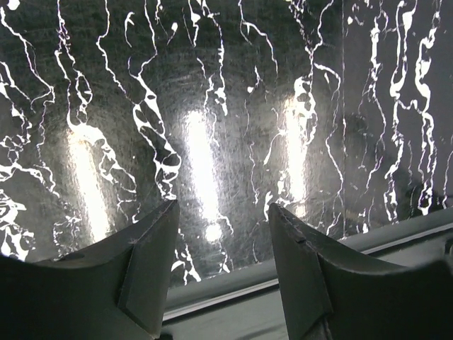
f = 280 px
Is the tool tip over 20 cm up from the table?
No.
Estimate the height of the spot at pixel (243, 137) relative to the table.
It's 0.0 cm up.
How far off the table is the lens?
The camera is at 27.0 cm.
